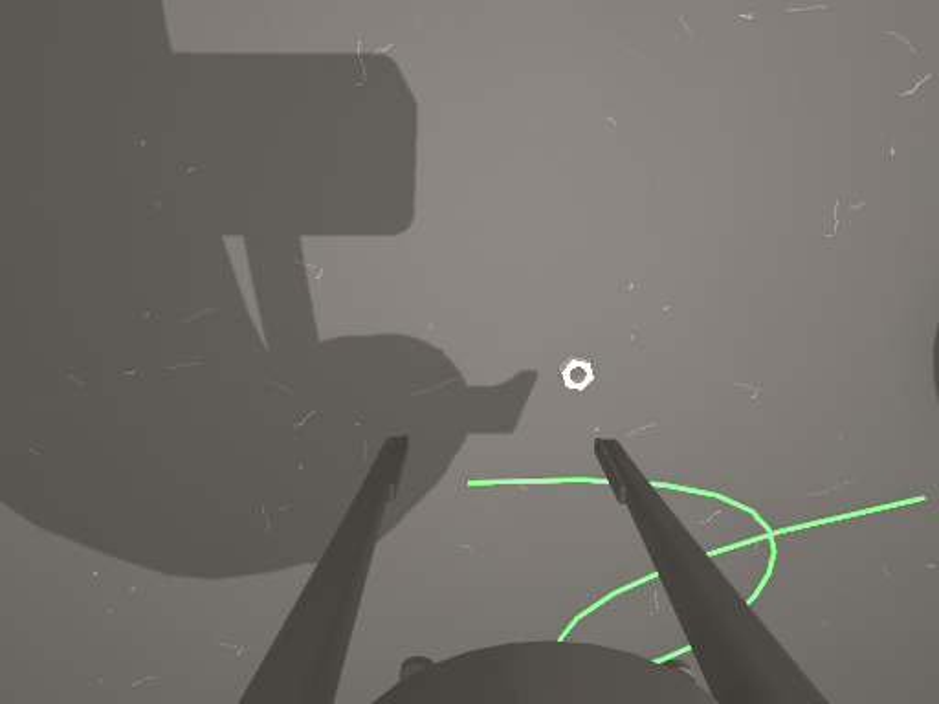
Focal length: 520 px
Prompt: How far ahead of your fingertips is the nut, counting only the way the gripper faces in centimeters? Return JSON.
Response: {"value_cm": 11.5}

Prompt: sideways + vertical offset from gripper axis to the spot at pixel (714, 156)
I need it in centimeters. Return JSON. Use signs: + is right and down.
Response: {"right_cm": 11.5, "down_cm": -10.5}

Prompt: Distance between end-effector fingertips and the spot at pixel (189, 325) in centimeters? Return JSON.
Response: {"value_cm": 19.8}

